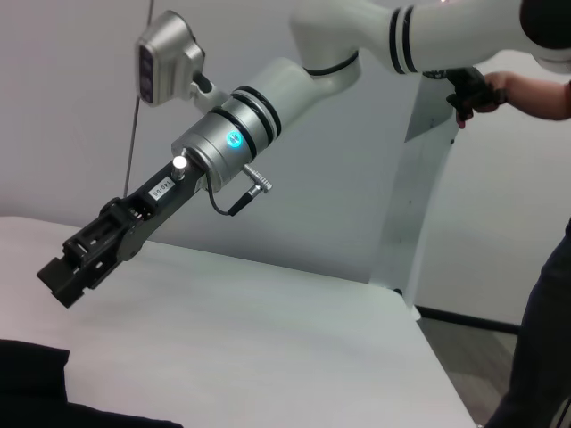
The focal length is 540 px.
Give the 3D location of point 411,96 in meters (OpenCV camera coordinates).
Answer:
(0.174, -0.158, 0.718)

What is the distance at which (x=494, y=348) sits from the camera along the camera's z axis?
2.235m

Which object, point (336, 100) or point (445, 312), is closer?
point (336, 100)

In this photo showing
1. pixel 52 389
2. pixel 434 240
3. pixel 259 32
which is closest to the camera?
pixel 52 389

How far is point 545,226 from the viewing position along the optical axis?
228.6 cm

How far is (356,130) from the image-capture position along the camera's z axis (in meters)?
0.728

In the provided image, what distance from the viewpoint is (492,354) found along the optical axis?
85.38 inches

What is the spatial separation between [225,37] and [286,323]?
37.4cm

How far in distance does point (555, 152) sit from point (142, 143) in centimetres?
195.7

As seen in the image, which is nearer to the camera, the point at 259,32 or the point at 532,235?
the point at 259,32

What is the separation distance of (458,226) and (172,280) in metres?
1.847

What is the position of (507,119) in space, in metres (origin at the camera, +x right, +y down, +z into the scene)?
(0.894, -0.384, 2.154)

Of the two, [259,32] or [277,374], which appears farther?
[259,32]

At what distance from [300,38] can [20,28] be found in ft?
1.343

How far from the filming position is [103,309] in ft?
1.729

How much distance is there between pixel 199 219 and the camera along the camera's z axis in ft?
2.495

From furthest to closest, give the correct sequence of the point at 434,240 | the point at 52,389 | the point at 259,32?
the point at 434,240 > the point at 259,32 > the point at 52,389

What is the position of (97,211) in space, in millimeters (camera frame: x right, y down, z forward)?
(-252, -7, 758)

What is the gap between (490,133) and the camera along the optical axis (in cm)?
216.5

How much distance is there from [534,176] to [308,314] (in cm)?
191.3

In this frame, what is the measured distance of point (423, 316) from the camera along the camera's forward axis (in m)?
2.385

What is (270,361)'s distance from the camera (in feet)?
1.609

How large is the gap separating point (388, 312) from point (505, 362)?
5.588 ft
